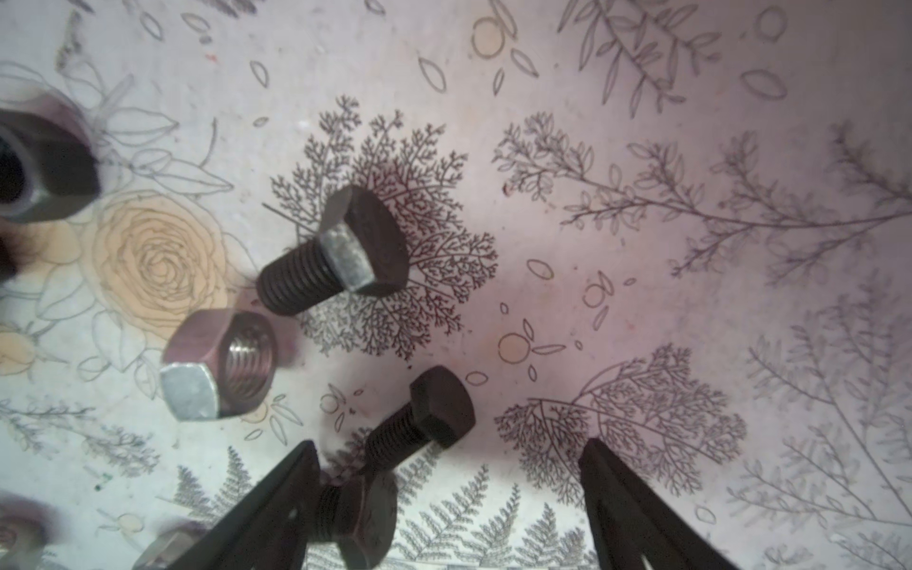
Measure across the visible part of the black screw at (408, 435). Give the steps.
Actual size ≈ 3.4 cm
Edges: (373, 469), (463, 385)
Size in pixels = √((463 − 373)² + (469 − 385)²) = 123 px
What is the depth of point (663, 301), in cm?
8.7
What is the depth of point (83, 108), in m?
0.08
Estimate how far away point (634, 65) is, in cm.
7.3
